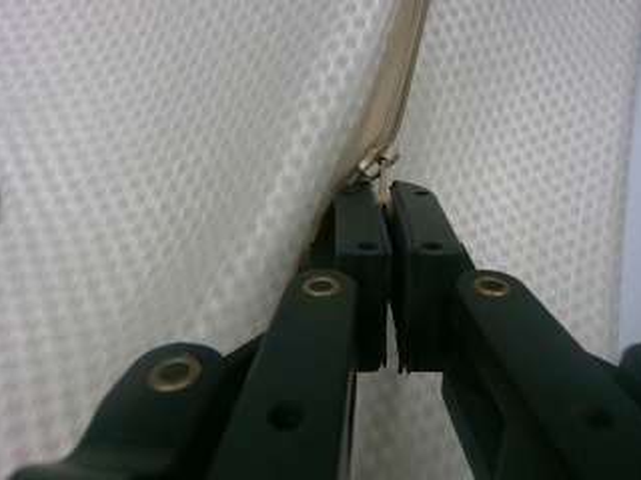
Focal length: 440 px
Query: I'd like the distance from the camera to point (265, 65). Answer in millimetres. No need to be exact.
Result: 122
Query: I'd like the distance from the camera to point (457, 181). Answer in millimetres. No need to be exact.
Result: 131
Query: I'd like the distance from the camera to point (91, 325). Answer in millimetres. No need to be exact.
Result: 118
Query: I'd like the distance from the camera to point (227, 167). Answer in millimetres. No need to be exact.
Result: 118
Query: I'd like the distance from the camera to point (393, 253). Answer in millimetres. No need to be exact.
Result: 90
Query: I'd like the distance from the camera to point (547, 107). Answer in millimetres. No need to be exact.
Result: 139
